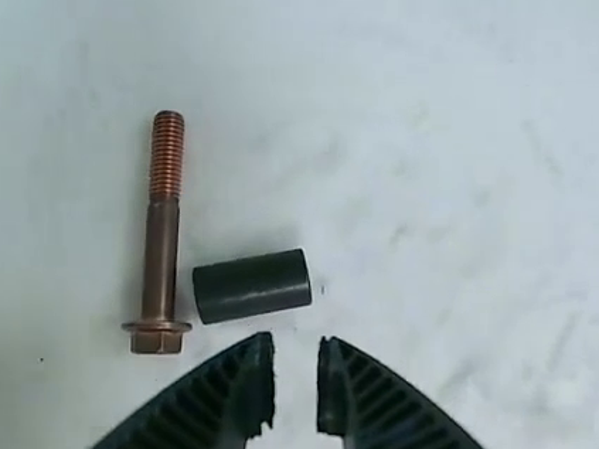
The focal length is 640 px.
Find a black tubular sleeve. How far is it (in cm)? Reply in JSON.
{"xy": [252, 288], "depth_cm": 19.0}
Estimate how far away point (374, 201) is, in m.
0.207
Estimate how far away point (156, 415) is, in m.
0.107
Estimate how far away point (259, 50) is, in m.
0.212
